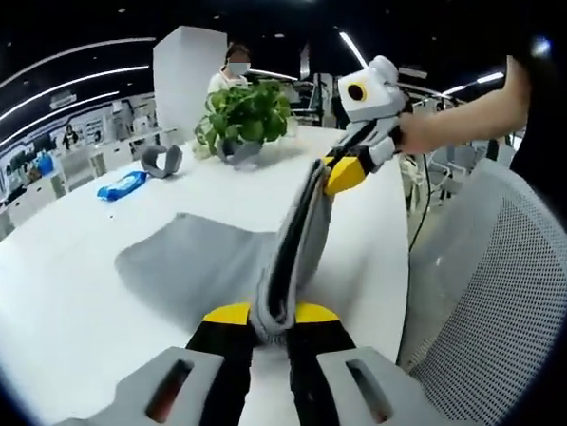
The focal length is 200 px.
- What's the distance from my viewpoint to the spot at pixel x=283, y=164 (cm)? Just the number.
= 65.6
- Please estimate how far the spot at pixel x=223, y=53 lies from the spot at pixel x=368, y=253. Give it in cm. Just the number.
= 423.8
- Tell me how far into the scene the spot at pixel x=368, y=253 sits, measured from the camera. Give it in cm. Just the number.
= 28.3
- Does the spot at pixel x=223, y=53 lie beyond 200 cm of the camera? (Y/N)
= Y
